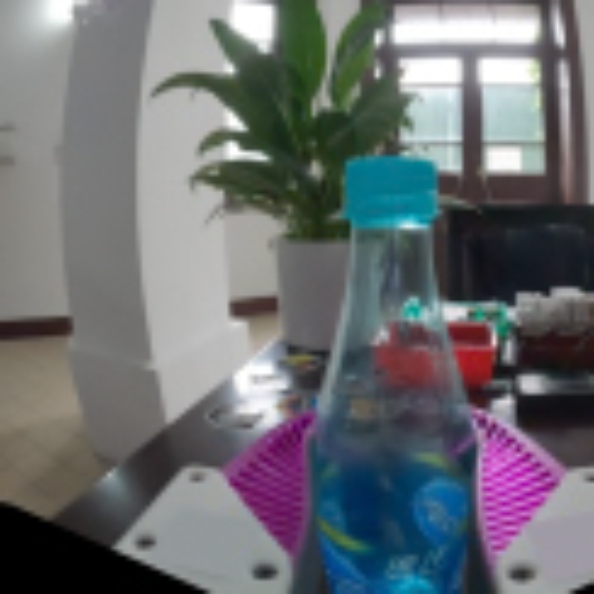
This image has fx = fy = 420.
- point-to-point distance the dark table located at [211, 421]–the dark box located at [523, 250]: 0.82 m
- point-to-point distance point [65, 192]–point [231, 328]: 0.79 m
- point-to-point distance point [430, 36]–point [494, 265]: 3.23 m
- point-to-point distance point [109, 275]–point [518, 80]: 3.51 m
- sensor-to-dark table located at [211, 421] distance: 0.42 m
